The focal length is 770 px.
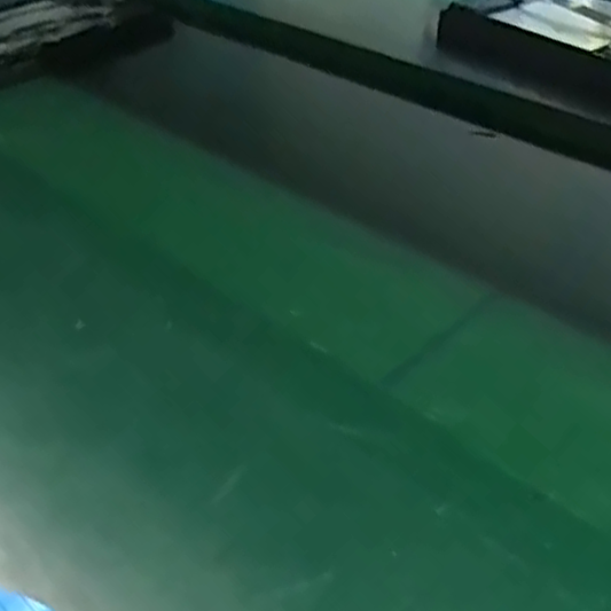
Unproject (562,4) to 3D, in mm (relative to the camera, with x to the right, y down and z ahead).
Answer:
(261, -303, 808)

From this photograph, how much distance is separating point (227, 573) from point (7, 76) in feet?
2.10

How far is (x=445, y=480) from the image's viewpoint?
331 mm

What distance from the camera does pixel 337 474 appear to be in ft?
1.06

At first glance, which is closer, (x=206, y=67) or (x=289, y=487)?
(x=289, y=487)

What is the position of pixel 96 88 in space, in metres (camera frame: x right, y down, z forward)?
(-0.213, -0.219, 0.822)

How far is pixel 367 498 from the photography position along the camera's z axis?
1.043 ft

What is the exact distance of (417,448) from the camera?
1.147 feet

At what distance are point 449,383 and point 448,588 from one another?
0.13m

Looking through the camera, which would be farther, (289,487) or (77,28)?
(77,28)

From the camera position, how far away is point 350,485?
321 mm

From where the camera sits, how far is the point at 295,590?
11.40 inches

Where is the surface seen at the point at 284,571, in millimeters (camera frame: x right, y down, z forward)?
(-8, 105, 294)

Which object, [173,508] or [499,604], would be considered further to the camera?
[173,508]

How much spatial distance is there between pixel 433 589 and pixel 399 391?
124 mm

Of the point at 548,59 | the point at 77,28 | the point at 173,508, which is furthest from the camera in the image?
the point at 77,28

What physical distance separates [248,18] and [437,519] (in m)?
0.75

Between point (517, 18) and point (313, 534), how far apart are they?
62.7cm

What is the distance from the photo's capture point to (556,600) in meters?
0.28

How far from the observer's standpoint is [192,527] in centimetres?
31.0

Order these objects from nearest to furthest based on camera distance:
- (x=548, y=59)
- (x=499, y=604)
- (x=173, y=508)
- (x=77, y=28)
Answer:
(x=499, y=604) < (x=173, y=508) < (x=548, y=59) < (x=77, y=28)

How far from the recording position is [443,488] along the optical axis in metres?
0.33

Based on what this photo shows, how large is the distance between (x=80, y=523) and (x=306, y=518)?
9.5cm
